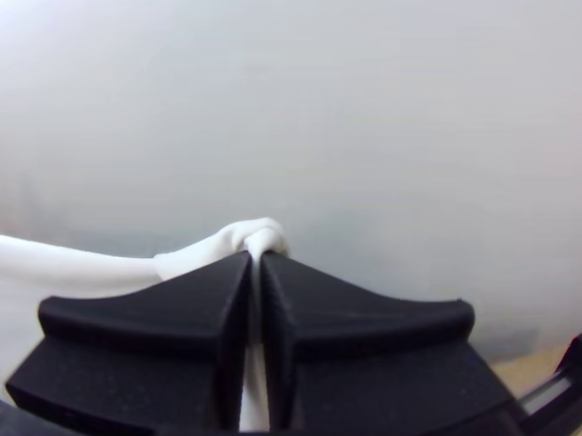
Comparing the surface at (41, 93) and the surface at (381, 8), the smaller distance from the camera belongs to the surface at (381, 8).
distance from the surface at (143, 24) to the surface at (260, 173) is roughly 11.1 inches
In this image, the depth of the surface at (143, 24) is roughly 13.2 inches.
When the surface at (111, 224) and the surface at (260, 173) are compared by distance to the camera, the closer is the surface at (260, 173).
